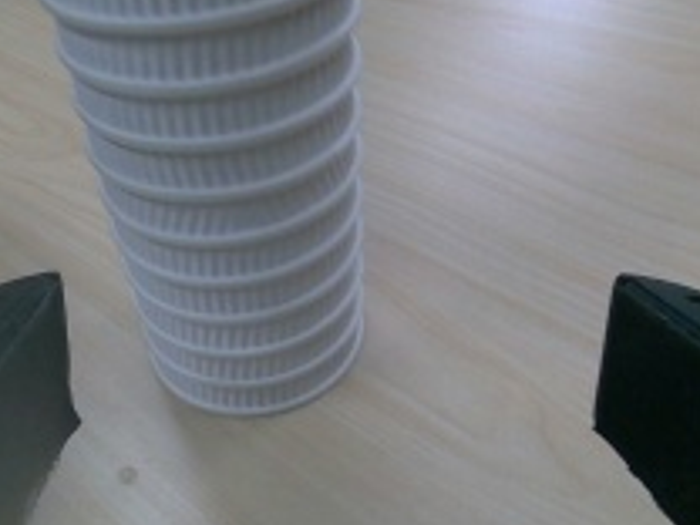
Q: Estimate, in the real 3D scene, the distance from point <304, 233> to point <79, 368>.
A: Looks like 112 mm.
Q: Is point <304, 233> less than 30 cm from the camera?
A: yes
